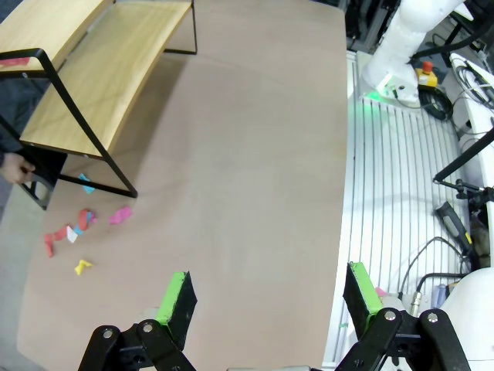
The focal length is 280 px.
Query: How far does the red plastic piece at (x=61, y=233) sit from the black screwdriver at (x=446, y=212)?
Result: roughly 95.1cm
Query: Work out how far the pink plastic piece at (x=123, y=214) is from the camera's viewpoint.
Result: Roughly 49.1cm.
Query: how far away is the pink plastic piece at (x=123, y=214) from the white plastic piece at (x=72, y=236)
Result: 11.8cm
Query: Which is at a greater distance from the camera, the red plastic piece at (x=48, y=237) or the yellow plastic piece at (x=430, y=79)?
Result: The yellow plastic piece, it's more distant.
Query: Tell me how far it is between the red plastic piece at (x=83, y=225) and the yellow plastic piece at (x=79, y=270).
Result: Straight line: 8.8cm.
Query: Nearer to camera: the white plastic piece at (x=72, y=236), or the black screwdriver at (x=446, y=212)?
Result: The white plastic piece is nearer.
